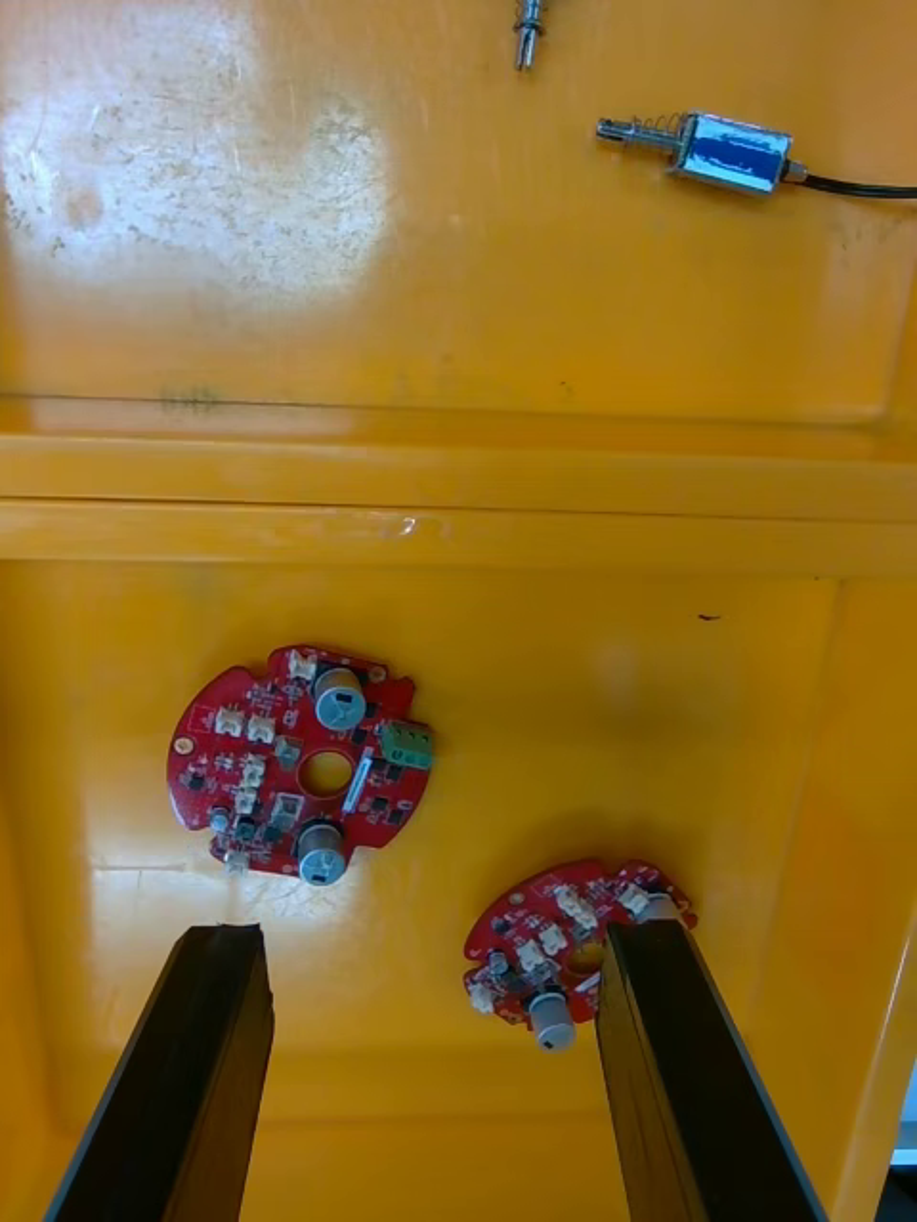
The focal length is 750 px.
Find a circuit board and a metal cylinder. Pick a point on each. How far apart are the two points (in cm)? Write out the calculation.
Circuit board: at (243, 757), depth: about 25.7 cm
Metal cylinder: at (319, 854), depth: about 26.2 cm
Offset across the image: about 4.3 cm
Depth offset = 26.2 - 25.7 = 0.5 cm
Distance = sqrt(offset across the image^2 + depth offset^2) = sqrt(4.3^2 + 0.5^2) = 4.3 cm
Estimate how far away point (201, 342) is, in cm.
23.1
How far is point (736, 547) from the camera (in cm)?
19.2
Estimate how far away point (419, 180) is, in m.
0.22
